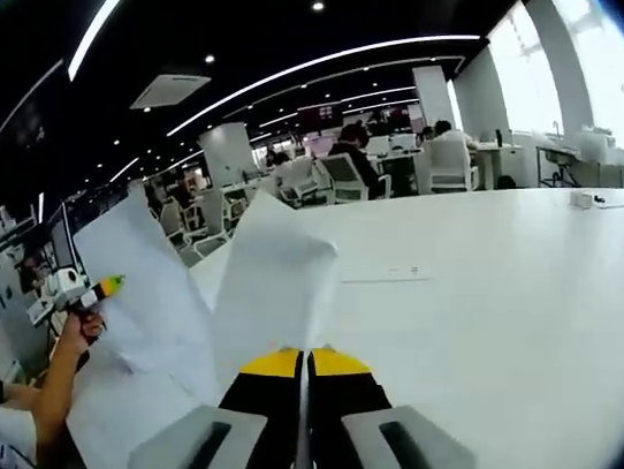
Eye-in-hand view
Seen from the camera, pixel (x=108, y=234) lies at a depth of 1.0 ft.
distance from pixel (x=321, y=110) to pixel (x=108, y=234) is roughly 9.7 ft
Comparing pixel (x=420, y=150) and pixel (x=350, y=118), the smaller distance from the camera belongs to pixel (x=420, y=150).
Between pixel (x=321, y=110) and pixel (x=453, y=249), the greater distance from the camera belongs to pixel (x=321, y=110).
Pixel (x=412, y=325) is at a depth of 1.0 ft.
From the viewpoint of this photo, pixel (x=311, y=114) is 9.0 ft away.
